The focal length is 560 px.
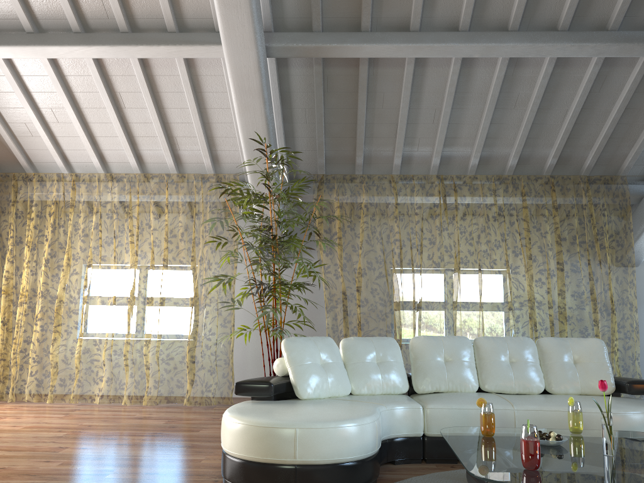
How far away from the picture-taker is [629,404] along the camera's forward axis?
360 cm

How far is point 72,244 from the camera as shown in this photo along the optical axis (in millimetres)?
14720

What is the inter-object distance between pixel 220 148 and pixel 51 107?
5.79 feet

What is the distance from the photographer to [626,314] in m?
11.0

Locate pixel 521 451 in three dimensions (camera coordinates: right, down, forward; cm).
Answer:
(78, 83, 219)

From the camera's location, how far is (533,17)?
482 centimetres

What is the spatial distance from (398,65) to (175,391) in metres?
10.4

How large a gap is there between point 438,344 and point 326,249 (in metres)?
8.64

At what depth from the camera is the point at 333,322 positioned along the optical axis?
39.8 feet

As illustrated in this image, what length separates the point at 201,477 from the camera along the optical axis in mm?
3148

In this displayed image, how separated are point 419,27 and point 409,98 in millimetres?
748

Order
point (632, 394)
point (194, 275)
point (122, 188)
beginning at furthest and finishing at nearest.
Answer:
point (194, 275)
point (122, 188)
point (632, 394)

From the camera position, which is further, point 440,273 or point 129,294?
point 129,294

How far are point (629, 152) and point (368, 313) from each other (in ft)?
22.0

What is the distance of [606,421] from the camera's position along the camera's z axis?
8.09 feet

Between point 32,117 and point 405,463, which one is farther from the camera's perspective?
point 32,117

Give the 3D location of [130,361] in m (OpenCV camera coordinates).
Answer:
(-4.62, 2.89, 13.46)

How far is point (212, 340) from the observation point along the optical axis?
13.0 m

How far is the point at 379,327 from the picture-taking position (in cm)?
1178

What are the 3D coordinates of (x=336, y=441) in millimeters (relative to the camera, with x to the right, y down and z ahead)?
(72, 1013, 2829)

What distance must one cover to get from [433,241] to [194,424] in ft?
26.3

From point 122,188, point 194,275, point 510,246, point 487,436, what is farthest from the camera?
point 194,275

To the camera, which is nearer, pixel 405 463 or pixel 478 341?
pixel 405 463
